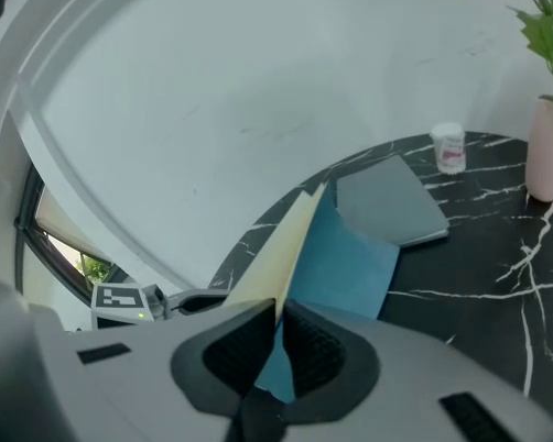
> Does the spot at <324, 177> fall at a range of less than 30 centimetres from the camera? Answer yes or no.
no
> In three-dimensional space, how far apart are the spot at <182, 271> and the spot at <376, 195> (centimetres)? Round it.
67 centimetres
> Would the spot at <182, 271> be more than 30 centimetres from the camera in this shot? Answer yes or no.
yes
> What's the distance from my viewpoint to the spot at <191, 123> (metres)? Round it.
0.40 metres
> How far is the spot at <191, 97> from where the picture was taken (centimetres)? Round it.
37 centimetres
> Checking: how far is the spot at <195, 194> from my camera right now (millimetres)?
488 millimetres
